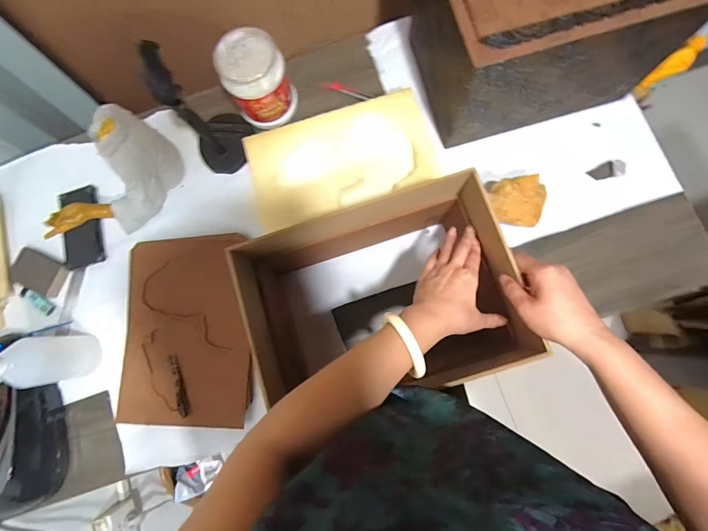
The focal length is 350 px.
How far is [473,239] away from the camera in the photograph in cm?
51.1

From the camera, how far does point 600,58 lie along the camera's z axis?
21.11 inches

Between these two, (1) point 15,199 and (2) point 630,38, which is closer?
(2) point 630,38

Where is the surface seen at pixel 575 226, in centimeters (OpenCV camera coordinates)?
(40.7, -7.1, 64.6)

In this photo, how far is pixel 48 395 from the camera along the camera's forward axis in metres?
0.63

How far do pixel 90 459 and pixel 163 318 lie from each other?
0.962ft

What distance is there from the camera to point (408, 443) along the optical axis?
0.30m

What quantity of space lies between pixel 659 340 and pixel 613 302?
2.362 ft

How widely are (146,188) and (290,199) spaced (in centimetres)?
27.1

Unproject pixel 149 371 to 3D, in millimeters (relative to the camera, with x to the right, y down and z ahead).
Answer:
(-379, 195, 648)

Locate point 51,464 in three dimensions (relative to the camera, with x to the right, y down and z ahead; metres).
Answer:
(-0.533, 0.351, 0.619)

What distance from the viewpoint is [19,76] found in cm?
79.2

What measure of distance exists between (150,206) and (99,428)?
436 mm

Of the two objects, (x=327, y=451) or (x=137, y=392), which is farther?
(x=137, y=392)

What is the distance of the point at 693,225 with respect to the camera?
626 millimetres

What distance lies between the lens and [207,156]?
2.338 ft

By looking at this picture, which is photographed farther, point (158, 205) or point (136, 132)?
point (158, 205)

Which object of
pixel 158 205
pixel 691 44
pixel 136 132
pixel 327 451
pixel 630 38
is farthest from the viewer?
pixel 691 44

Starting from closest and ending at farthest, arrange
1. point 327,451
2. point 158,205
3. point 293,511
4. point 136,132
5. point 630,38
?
1. point 293,511
2. point 327,451
3. point 630,38
4. point 136,132
5. point 158,205

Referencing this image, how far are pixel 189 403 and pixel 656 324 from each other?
134.2cm

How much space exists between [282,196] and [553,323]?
47.7cm

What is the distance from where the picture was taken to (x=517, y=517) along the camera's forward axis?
209 millimetres

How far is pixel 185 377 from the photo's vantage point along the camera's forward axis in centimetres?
63.6
